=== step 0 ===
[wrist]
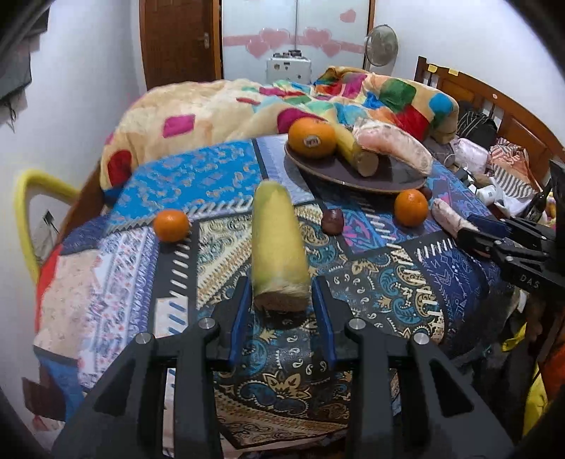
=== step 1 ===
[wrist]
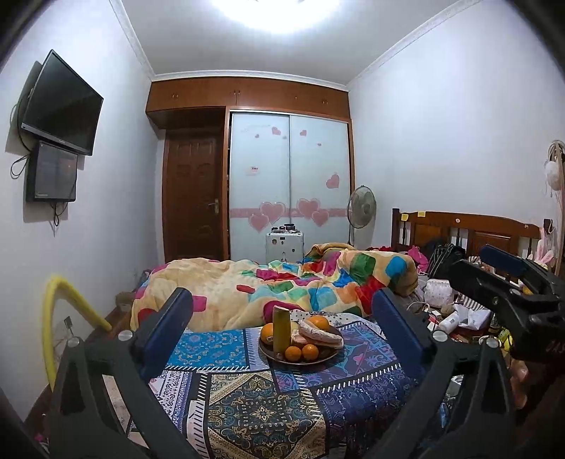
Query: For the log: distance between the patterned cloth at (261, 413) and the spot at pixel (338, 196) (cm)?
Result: 250.1
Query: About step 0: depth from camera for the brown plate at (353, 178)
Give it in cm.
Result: 24.4
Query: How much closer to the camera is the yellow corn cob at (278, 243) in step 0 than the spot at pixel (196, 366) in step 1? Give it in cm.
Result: 23.1
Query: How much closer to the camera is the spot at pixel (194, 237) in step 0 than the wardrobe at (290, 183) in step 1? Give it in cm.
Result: 224.1
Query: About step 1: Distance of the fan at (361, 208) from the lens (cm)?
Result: 204.8
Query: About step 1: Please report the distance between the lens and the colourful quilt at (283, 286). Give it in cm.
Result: 97.5
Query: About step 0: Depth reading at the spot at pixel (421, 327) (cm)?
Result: 12.0
